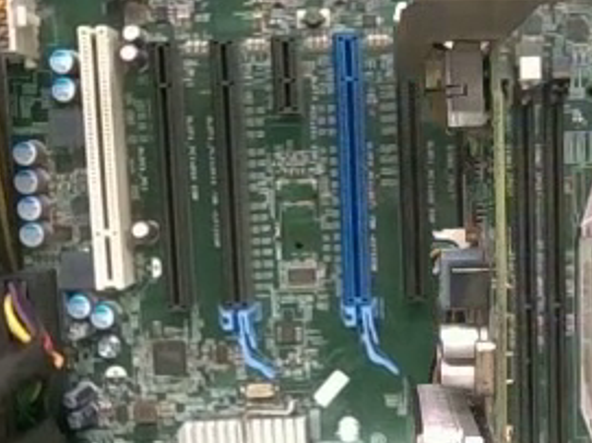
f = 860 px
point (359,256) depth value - 28.8 centimeters.
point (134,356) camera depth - 30.4 centimeters.
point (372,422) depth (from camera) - 29.8 centimeters.
